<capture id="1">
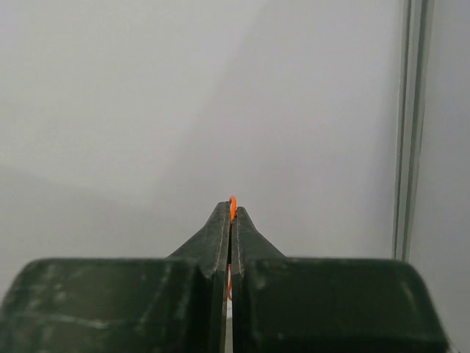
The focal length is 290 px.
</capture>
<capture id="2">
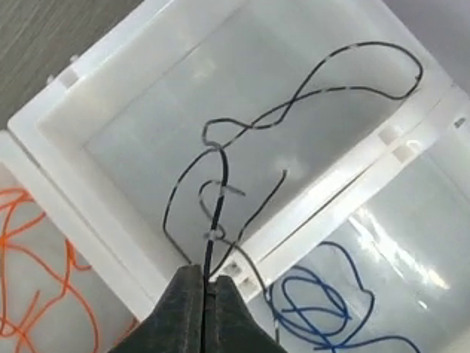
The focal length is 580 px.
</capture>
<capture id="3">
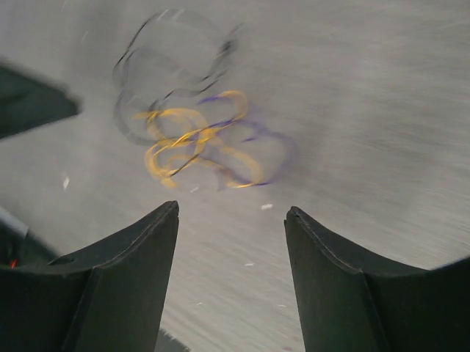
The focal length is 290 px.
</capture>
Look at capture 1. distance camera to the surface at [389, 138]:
0.583 metres.
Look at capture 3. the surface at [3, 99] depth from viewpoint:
0.188 metres.
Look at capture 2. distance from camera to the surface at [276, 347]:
0.095 metres.
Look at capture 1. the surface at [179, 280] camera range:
0.036 metres.
